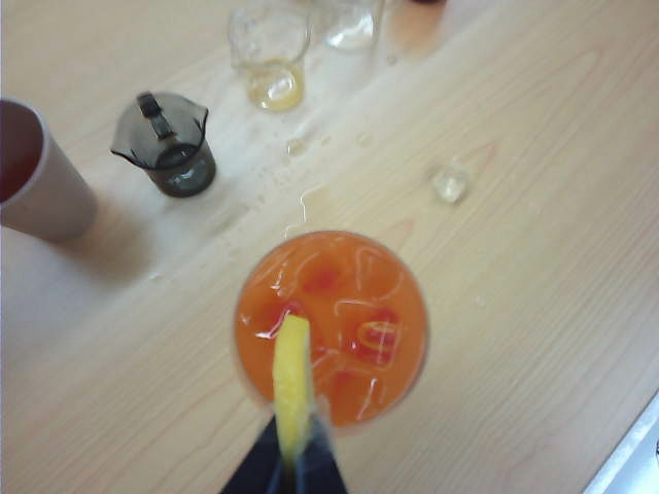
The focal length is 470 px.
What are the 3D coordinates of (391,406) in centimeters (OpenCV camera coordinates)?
(1.8, 5.2, 15.5)

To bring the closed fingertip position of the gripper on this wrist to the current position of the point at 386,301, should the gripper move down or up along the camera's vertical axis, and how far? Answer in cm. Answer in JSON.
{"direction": "up", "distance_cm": 1.9}

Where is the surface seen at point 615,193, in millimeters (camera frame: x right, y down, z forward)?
(234, -46, 397)

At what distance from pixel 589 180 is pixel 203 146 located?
316 millimetres

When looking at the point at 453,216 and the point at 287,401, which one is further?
the point at 453,216

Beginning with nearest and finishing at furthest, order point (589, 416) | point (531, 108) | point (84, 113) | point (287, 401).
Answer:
point (287, 401), point (589, 416), point (84, 113), point (531, 108)

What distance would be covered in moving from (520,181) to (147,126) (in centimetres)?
29.9

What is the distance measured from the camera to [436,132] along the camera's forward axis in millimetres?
402

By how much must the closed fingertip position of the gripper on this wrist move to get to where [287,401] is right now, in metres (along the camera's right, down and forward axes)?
(-0.001, -0.006, 0.003)

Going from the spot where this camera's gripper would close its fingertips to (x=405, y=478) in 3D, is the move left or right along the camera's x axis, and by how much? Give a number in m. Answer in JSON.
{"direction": "right", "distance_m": 0.055}

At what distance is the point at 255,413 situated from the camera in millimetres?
329

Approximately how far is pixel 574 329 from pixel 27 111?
40.6 centimetres

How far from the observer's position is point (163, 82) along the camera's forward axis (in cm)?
39.8

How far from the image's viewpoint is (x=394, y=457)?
32.7 centimetres

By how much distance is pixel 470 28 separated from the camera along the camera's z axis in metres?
0.436

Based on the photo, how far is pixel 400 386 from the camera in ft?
0.510

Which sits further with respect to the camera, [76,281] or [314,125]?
[314,125]

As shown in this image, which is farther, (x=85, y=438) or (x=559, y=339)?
(x=559, y=339)

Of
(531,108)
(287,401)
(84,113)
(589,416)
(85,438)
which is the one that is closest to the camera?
(287,401)

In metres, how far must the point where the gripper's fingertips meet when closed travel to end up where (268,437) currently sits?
0.009

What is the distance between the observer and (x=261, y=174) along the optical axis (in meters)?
0.380

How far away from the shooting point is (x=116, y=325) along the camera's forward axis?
1.112 feet

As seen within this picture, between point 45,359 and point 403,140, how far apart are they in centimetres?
31.8

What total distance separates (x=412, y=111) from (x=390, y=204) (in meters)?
0.089

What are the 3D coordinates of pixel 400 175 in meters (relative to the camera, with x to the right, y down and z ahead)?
(0.051, -0.061, 0.388)

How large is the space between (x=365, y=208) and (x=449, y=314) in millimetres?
106

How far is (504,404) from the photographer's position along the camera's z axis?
343 millimetres
